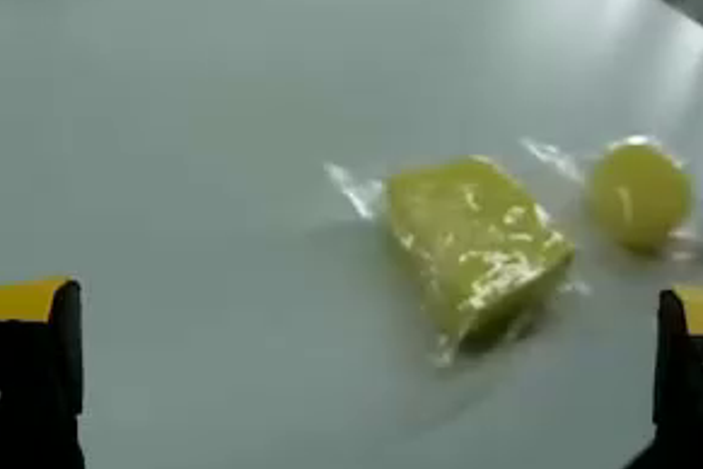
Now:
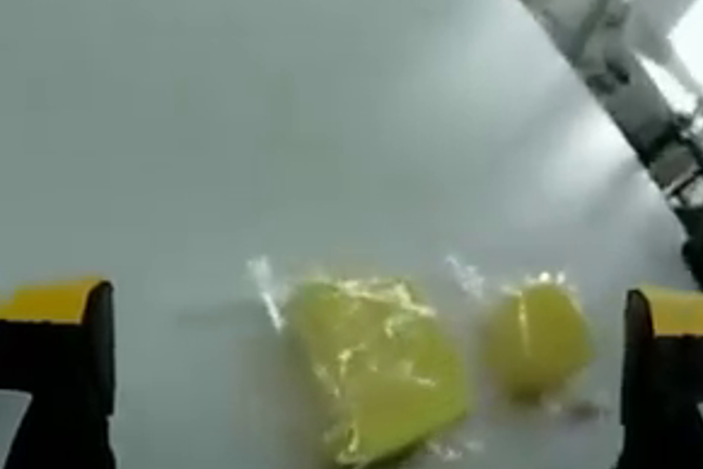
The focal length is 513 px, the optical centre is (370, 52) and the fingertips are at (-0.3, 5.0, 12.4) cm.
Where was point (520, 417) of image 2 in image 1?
[640, 266]
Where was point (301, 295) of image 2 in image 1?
[384, 189]
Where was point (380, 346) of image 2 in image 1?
[466, 218]
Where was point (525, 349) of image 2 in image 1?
[628, 218]
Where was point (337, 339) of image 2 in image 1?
[421, 219]
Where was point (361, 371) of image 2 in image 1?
[452, 241]
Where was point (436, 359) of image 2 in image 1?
[526, 216]
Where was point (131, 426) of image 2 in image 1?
[251, 335]
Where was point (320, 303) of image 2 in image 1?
[400, 191]
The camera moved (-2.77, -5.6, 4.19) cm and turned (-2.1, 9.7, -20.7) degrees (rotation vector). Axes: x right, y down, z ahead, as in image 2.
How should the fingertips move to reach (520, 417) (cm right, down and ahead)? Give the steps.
Match in image 1: (640, 266)
Lens distortion: too large to triangulate
Depth ≈ 25.6 cm
Right of the camera ≈ 9.6 cm
Down from the camera ≈ 23.3 cm
Offset = (right, down, depth) - fingertips = (9.6, 23.3, 25.6) - (-0.3, 5.0, 12.4) = (9.9, 18.3, 13.2) cm
Would closing now pinch that exact spot? no
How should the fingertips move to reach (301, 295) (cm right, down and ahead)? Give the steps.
Match in image 1: (384, 189)
Lens distortion: too large to triangulate
Depth ≈ 20.9 cm
Right of the camera ≈ -3.1 cm
Down from the camera ≈ 10.8 cm
Offset = (right, down, depth) - fingertips = (-3.1, 10.8, 20.9) - (-0.3, 5.0, 12.4) = (-2.8, 5.8, 8.5) cm
Would closing now pinch that exact spot? no
